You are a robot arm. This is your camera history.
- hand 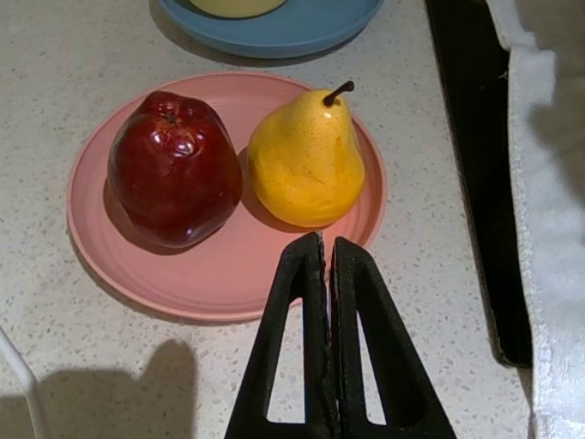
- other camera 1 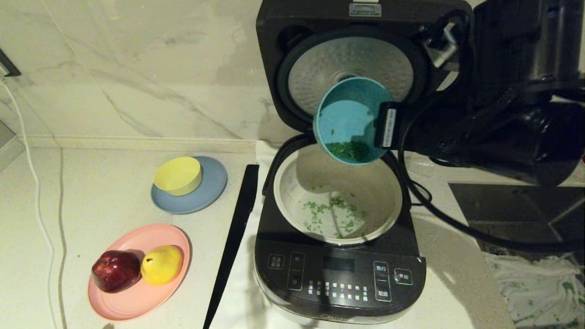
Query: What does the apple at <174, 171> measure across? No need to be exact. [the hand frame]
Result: 3 in
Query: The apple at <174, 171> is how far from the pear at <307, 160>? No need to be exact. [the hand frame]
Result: 3 in
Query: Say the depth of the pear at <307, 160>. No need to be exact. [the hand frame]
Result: 12 in
